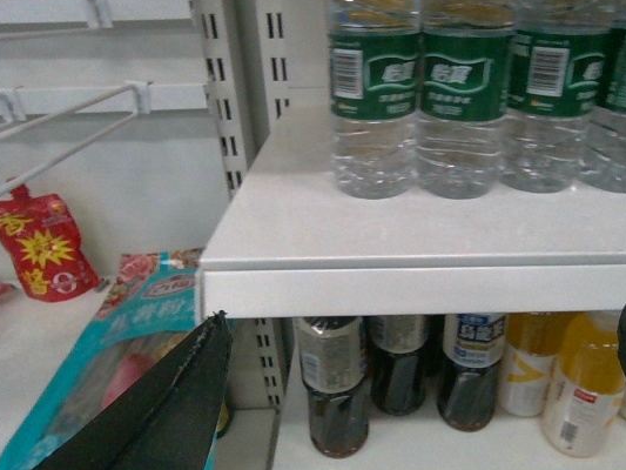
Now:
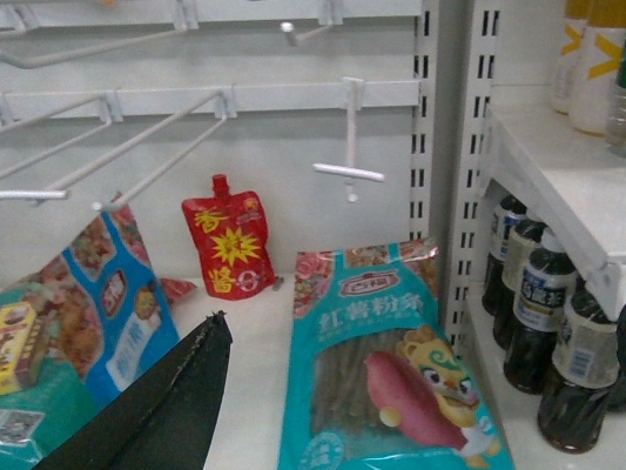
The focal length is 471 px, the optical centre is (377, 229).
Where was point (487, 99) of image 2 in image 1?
[287, 101]
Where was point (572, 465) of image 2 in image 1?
[333, 469]
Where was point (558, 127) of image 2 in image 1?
[325, 130]
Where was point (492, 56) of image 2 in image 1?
[283, 59]
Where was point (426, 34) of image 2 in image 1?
[216, 37]
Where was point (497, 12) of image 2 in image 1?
[279, 14]
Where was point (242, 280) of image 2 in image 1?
[57, 282]
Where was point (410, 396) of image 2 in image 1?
hidden
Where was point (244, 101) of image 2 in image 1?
[30, 104]
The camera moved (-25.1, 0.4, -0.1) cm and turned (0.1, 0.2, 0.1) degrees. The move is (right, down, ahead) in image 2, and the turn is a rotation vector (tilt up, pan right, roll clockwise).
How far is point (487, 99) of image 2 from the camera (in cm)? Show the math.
Match in image 1: (287, 101)
Lens distortion: small
Without the rotation = (287, 101) rotated by (-0.1, -0.2, -0.1) degrees = (285, 102)
Parallax in x = 285 - 487 = -202 px
Pixels from centre = 285 - 377 = -92 px
Depth = (focal length * move right - pixels from centre * move ahead) / parallax = (471 * (-25.1) - (-92) * (-0.1)) / (-202) = (-11822.1 - 9.2) / (-202) = -11831.3 / (-202) = 58.6 cm
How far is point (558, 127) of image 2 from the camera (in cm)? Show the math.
Match in image 1: (325, 130)
Lens distortion: small
Without the rotation = (325, 130) rotated by (-0.1, -0.2, -0.1) degrees = (323, 131)
Parallax in x = 323 - 558 = -235 px
Pixels from centre = 323 - 377 = -54 px
Depth = (focal length * move right - pixels from centre * move ahead) / parallax = (471 * (-25.1) - (-54) * (-0.1)) / (-235) = (-11822.1 - 5.4) / (-235) = -11827.5 / (-235) = 50.3 cm
